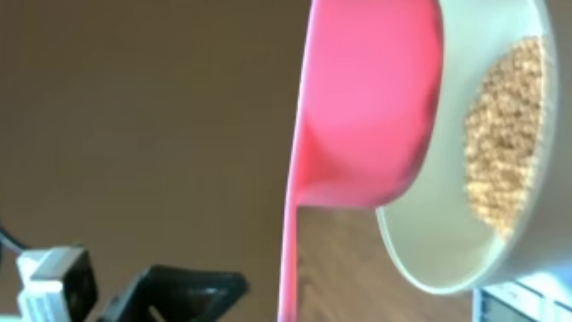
The point at (505, 155) appears at a camera distance of 30 cm.
Taking depth into account, the point at (291, 87) and the point at (38, 304) are 78 cm apart.
Of the two, the point at (38, 304) and the point at (163, 72), the farther is the point at (163, 72).
